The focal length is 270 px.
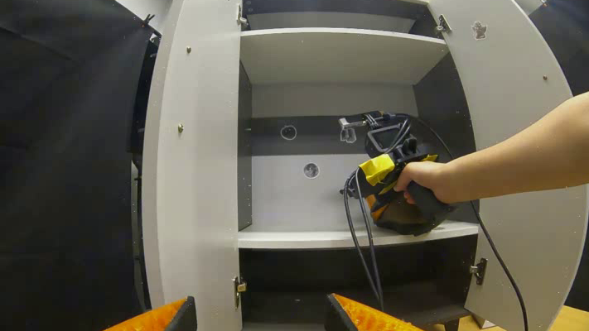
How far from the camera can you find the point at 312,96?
70.9cm

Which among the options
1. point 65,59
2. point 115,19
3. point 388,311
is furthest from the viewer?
point 115,19

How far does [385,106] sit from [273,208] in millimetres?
449

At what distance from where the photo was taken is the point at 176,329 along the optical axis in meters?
0.101

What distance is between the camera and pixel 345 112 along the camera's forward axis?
70.5 cm

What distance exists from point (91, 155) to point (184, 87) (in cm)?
75.2

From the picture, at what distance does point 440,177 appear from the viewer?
10.67 inches

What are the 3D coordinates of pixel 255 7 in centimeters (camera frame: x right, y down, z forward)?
(-8.8, -48.8, 58.8)

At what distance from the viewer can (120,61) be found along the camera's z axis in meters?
0.879

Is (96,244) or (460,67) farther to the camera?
(96,244)

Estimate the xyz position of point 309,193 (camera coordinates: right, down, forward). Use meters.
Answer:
(0.040, 0.082, 0.689)

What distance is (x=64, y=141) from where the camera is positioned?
596mm

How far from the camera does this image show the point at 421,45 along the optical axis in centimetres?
49.7

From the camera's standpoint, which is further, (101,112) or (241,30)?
(101,112)

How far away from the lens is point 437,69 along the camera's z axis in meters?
0.557

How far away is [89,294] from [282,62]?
102.3 centimetres

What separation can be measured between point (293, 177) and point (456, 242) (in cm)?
44.4

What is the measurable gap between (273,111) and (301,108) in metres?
0.075

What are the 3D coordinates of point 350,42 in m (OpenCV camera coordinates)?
(0.130, -0.310, 0.523)

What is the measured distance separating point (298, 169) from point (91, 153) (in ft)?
2.295

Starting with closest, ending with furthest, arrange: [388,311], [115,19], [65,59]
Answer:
[388,311] → [65,59] → [115,19]

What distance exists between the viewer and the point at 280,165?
0.696 meters
